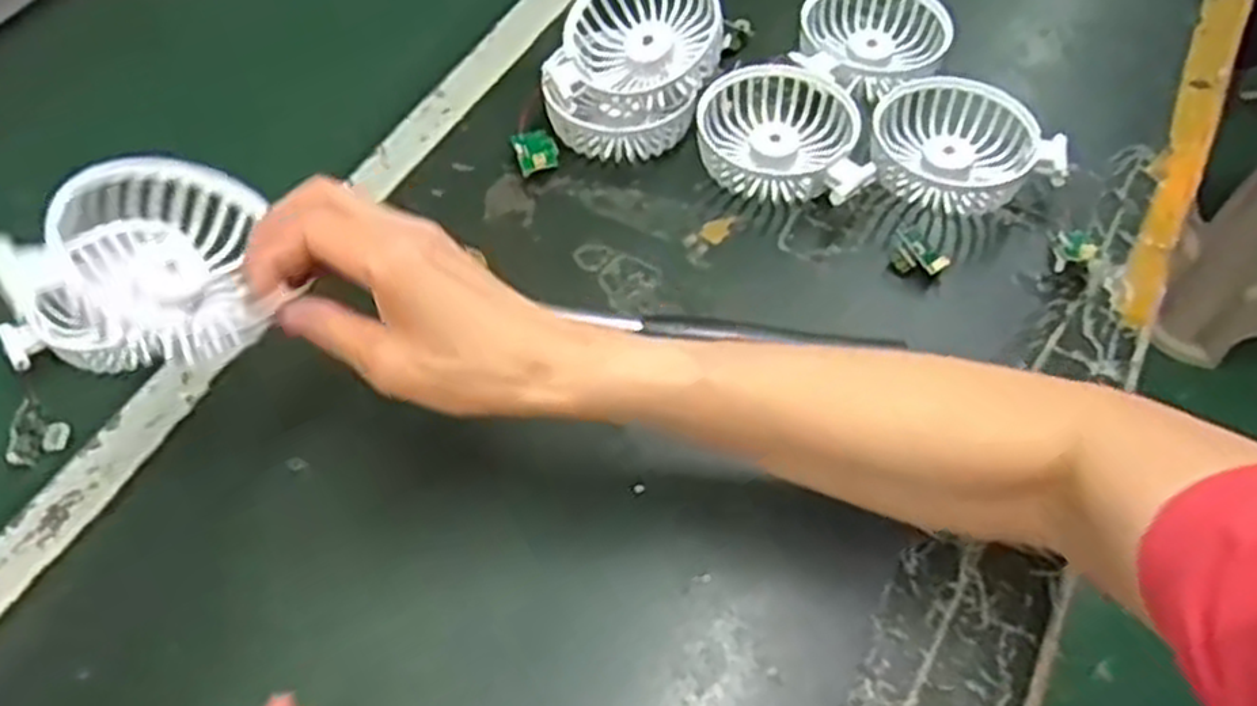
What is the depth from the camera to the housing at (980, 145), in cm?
57.3
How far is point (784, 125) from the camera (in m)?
0.55
